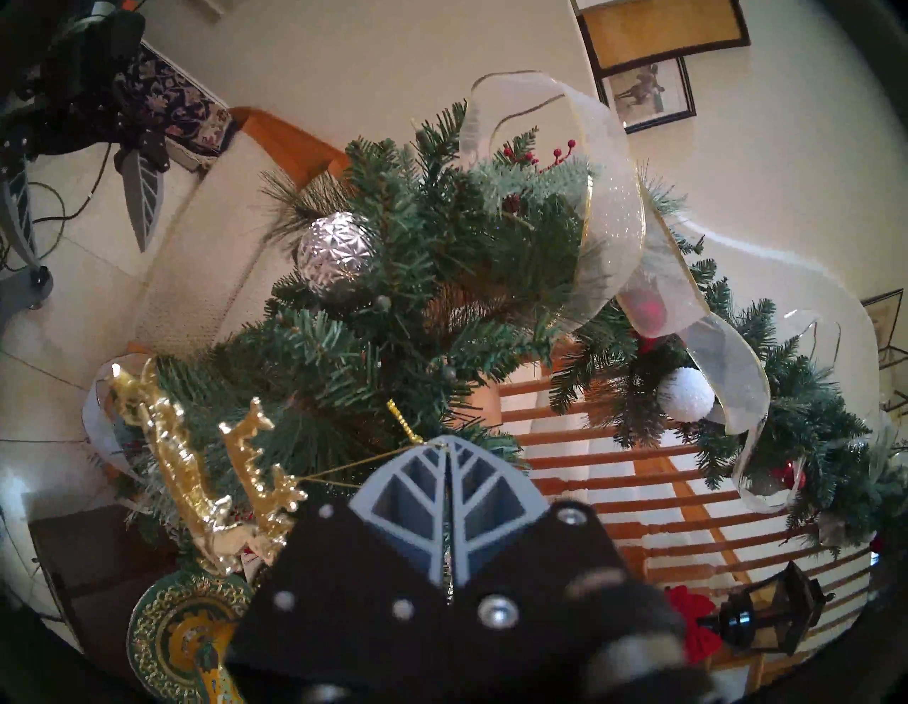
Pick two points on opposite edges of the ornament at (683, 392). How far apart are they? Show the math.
True size ≈ 6.9 cm
Edges: (670, 372), (700, 419)
Size in the image = √((700 - 670)² + (419 - 372)²) = 56 px
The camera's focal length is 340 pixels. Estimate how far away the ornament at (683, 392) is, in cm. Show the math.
Depth = focal length · true size / size in the image = 340 · 6.9 / 56 = 41.9 cm
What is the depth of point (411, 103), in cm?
126.5
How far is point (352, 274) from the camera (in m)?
0.26
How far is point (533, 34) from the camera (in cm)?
101.9
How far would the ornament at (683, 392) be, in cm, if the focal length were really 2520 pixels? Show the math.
Depth = focal length · true size / size in the image = 2520 · 6.9 / 56 = 310.5 cm
